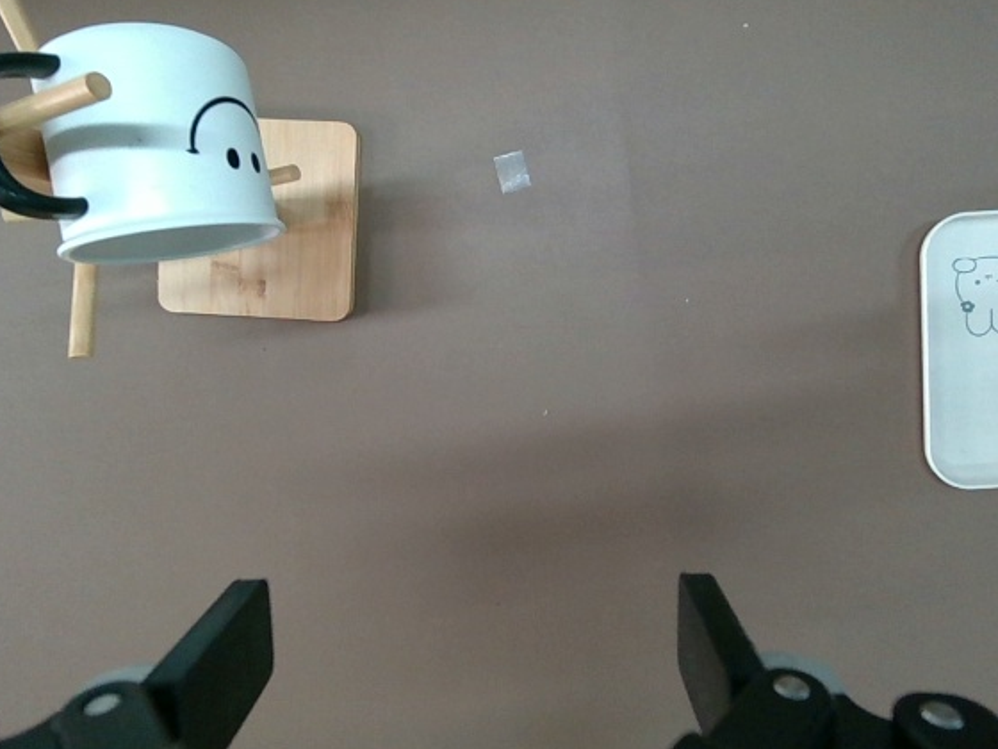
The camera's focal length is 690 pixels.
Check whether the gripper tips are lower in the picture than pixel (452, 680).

no

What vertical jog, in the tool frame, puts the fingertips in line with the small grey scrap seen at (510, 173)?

up: 15.3 centimetres

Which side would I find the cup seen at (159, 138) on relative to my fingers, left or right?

left

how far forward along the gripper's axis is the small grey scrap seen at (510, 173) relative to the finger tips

~40.9 centimetres

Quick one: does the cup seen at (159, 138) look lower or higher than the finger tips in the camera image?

higher

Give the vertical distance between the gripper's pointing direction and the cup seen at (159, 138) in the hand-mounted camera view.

up: 13.0 centimetres

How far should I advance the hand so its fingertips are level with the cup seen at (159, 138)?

~12.9 centimetres

